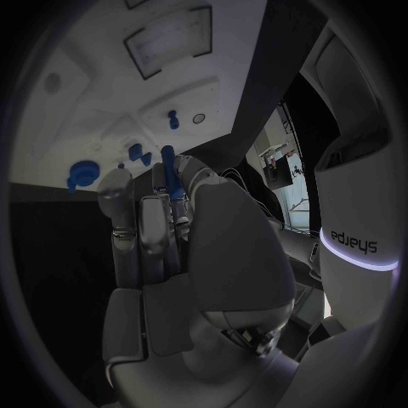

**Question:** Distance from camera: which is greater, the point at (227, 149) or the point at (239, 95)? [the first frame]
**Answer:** The point at (227, 149)

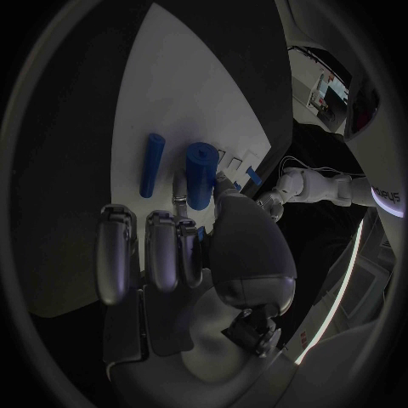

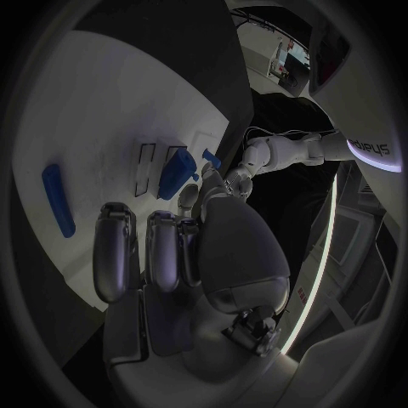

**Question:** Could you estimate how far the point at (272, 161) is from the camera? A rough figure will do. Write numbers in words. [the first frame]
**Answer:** One hundred fifty-seven centimetres

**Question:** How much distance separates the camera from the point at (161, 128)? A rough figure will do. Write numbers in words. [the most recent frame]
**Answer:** Twelve centimetres

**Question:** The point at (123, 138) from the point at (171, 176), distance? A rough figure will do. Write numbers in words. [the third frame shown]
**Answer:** Seven centimetres

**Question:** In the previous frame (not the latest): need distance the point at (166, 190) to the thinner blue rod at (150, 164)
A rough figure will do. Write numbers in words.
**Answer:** Six centimetres

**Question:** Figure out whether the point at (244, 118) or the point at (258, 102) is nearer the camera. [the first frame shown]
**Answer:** The point at (258, 102)

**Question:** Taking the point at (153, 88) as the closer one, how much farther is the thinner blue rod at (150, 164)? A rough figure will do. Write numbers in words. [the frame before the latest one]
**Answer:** Three centimetres

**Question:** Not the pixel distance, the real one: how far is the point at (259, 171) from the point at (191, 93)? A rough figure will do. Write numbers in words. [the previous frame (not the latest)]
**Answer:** Forty-three centimetres

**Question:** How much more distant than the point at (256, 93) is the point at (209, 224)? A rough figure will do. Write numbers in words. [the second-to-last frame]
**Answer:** Thirty centimetres

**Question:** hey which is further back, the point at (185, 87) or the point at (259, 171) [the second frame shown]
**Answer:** The point at (259, 171)

